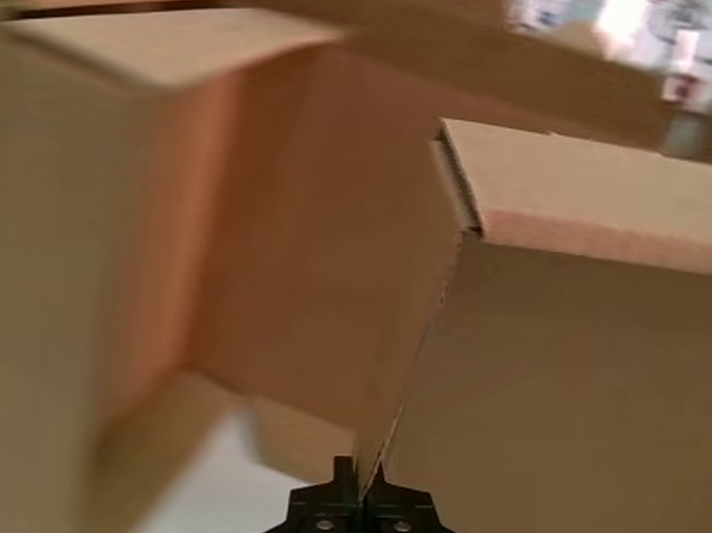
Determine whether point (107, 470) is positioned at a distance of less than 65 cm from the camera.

Yes.

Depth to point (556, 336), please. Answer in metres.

0.223 m.

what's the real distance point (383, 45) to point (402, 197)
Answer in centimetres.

8.8 cm.

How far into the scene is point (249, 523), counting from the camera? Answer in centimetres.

35.9 cm.

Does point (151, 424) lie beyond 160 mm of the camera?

Yes.

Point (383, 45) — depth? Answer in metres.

0.376 m.

